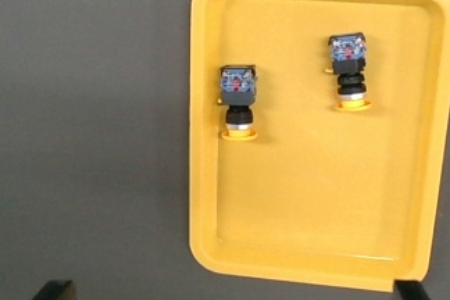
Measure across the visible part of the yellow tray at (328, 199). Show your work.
Real span ≈ 26.4 cm
Edge pixels: (190, 121), (443, 140)
Apparent span = √((443 - 190)² + (140 - 121)²) = 254 px
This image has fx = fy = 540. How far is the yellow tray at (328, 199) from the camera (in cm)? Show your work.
Distance = focal length · real span / apparent span = 540 · 26.4 / 254 = 56.1 cm
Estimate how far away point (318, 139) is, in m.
0.588
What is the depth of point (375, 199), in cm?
59.5
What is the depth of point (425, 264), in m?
0.580
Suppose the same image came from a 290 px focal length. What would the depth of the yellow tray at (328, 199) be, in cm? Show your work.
Distance = focal length · real span / apparent span = 290 · 26.4 / 254 = 30.1 cm
